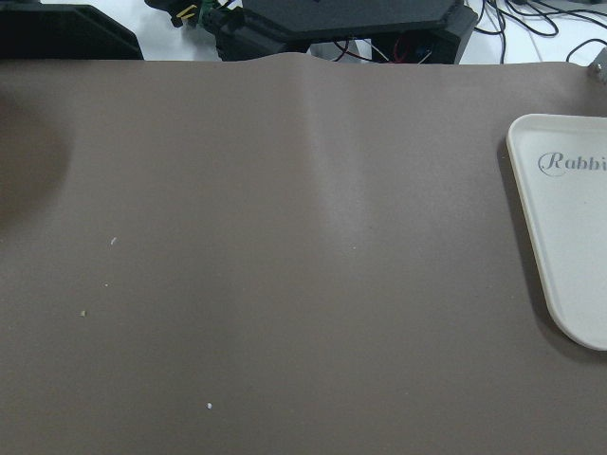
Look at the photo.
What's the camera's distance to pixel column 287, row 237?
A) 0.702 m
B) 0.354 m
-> B
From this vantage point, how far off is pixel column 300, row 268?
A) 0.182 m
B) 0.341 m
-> B
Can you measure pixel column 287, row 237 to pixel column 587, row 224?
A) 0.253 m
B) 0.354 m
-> A
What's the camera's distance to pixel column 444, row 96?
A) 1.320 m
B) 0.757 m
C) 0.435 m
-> C
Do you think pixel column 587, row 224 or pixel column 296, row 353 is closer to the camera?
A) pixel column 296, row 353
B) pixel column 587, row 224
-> A
